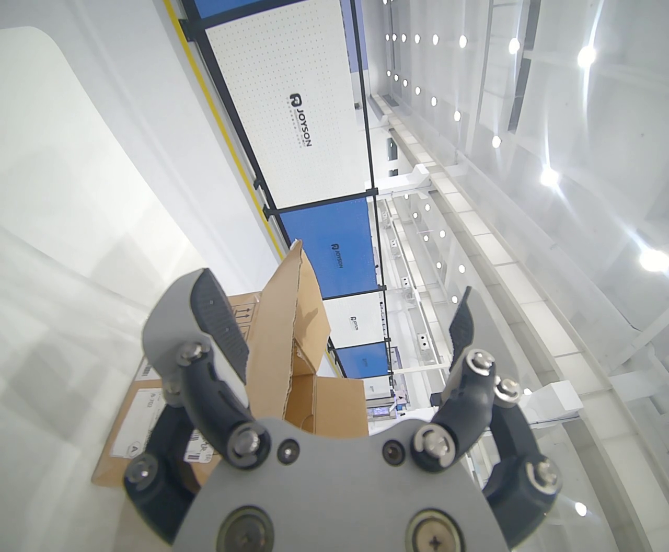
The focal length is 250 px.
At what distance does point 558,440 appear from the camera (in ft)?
15.015

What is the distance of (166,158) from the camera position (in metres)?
1.297

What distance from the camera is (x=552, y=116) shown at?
150.52 inches

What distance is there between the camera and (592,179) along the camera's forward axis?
3.454 m

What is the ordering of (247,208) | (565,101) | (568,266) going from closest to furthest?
1. (247,208)
2. (565,101)
3. (568,266)

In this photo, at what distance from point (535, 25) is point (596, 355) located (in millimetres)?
5671

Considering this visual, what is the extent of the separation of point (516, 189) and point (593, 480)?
18.280 feet

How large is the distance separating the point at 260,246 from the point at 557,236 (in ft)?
16.760

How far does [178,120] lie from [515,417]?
6.428 ft

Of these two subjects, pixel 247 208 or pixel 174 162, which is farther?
pixel 247 208

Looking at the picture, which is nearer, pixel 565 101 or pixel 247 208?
pixel 247 208

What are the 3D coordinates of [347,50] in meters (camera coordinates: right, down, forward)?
(0.049, -1.627, 1.729)

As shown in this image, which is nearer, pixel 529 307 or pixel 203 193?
pixel 203 193

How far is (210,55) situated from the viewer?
170.6 cm

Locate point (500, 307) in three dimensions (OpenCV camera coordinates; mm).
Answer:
(3666, 715, 5654)

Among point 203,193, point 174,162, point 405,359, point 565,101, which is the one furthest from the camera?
point 405,359

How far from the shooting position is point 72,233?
0.873 ft

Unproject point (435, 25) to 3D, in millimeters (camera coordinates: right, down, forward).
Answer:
(2308, -6135, 5669)

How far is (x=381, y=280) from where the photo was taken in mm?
3388

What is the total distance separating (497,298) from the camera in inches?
224.48

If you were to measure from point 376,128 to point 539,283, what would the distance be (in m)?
6.064

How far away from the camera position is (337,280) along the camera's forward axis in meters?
3.418

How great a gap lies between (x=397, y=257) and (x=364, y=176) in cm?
508.8
